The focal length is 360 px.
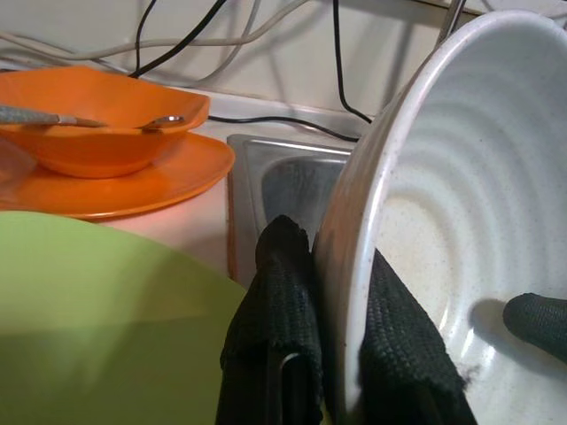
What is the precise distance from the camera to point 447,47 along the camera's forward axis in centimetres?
7.0

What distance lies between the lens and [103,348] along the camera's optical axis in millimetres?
160

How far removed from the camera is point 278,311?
6.3cm

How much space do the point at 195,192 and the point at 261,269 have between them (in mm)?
240

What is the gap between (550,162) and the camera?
147 mm

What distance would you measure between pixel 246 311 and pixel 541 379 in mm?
155

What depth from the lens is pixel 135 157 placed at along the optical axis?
0.906 feet

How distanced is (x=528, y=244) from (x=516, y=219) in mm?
13

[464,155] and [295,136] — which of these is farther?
[295,136]

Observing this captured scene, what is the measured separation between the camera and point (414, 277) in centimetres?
15.2

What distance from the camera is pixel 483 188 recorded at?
6.09 inches

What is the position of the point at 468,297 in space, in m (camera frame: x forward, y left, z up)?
(0.163, -0.083, -0.038)

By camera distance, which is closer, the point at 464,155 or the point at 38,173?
the point at 464,155

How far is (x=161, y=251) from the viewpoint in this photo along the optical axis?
209mm

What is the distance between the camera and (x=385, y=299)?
64 millimetres

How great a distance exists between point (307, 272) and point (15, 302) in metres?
0.166

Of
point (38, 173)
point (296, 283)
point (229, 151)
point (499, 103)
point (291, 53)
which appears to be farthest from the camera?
point (291, 53)

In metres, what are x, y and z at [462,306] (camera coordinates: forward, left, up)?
(0.162, -0.081, -0.042)

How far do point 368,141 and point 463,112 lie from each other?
8.4cm

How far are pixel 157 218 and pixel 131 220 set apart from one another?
1.8 cm

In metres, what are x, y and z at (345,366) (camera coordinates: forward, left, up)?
(0.059, -0.010, -0.025)

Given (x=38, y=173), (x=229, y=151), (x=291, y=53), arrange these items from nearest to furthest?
(x=38, y=173), (x=229, y=151), (x=291, y=53)
